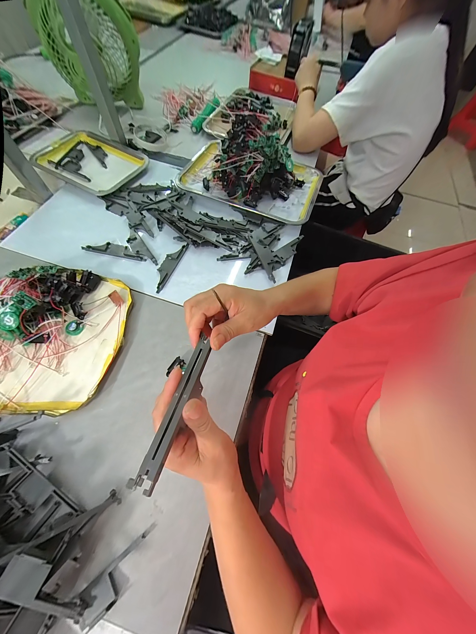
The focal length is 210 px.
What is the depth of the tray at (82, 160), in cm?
56.8
